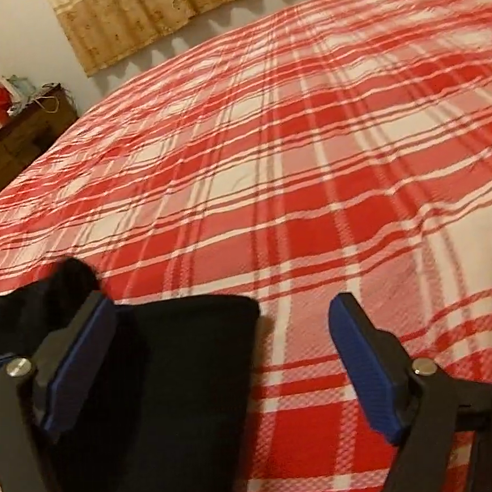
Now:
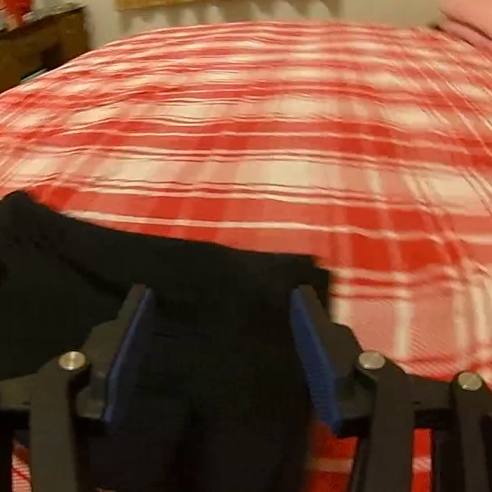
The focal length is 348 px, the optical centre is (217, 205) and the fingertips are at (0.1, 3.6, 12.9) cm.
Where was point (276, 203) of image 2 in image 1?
[219, 215]
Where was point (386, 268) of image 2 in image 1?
[330, 248]
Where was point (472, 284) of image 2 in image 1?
[432, 232]
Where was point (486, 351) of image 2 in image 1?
[457, 313]
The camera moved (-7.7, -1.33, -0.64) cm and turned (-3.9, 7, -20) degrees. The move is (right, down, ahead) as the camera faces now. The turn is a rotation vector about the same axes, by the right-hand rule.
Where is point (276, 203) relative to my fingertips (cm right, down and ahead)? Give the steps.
Match in image 1: (219, 215)
Lens distortion: small
With the camera's turn undone = (219, 215) rotated by (3.9, -7, 20) degrees = (178, 184)
Disparity in x = 178 − 276 = -98 px
Pixels from centre = 178 − 217 = -39 px
Depth = (focal length × move right − pixels from centre × move ahead) / disparity = (348 × (-7.7) − (-39) × (-0.64)) / (-98) = (-2679.6 − 24.96) / (-98) = -2704.56 / (-98) = 27.6 cm
Right of the camera = (x − centre x) × depth / focal length = (276 − 217) × 27.6 / 348 = 4.7 cm
Down from the camera = (y − centre y) × depth / focal length = (203 − 205) × 27.6 / 348 = -0.2 cm
Offset = (right, down, depth) − fingertips = (4.7, -0.2, 27.6) − (0.1, 3.6, 12.9) = (4.6, -3.8, 14.7) cm
Between the fingers? no
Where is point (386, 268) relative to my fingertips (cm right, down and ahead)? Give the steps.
Match in image 1: (330, 248)
Lens distortion: too large to triangulate
Depth by eye ≈ 20.4 cm
Right of the camera ≈ 11.0 cm
Down from the camera ≈ 4.1 cm
Offset = (right, down, depth) − fingertips = (11.0, 4.1, 20.4) − (0.1, 3.6, 12.9) = (10.9, 0.5, 7.5) cm
Between the fingers? no
